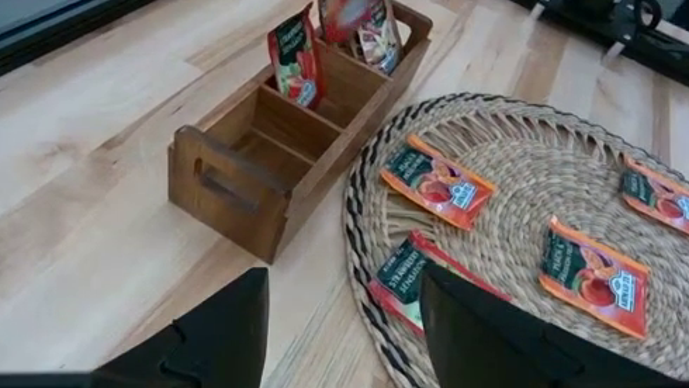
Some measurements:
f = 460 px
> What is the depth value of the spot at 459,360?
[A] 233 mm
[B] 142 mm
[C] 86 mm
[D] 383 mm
C
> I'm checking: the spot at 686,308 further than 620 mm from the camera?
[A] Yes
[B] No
B
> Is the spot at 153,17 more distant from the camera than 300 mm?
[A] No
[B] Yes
B
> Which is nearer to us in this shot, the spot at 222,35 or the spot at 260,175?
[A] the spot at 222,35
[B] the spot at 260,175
B
